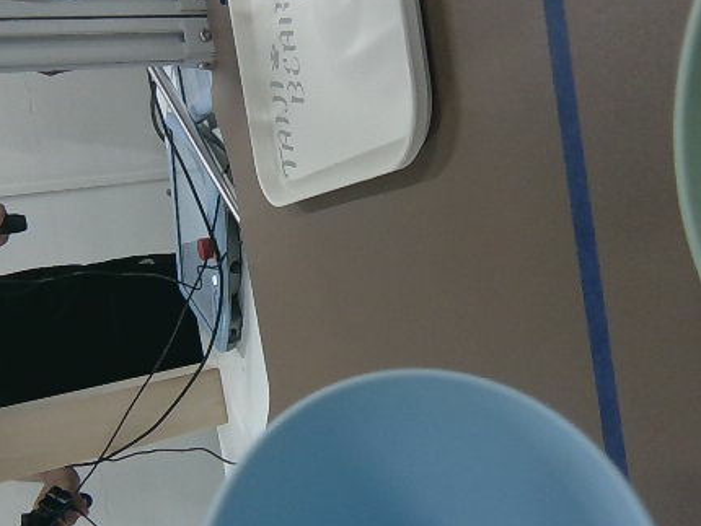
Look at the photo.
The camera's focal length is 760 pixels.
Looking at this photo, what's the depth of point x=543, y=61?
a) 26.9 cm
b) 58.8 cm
a)
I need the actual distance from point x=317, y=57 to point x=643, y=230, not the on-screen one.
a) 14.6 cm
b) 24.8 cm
b)
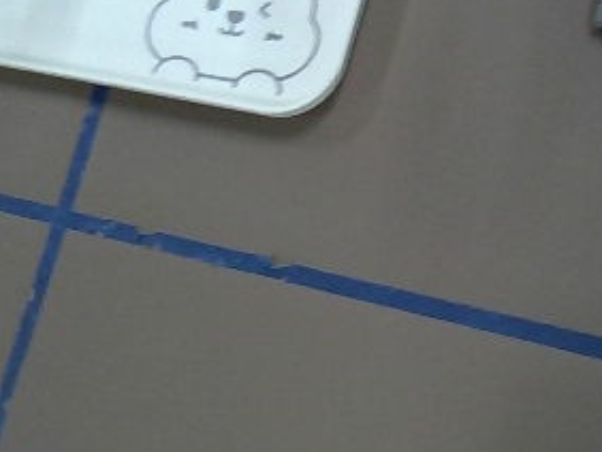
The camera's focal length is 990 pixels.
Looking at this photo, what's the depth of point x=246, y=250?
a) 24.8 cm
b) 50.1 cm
b)
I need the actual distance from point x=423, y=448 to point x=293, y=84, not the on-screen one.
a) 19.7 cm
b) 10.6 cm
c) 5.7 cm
a)
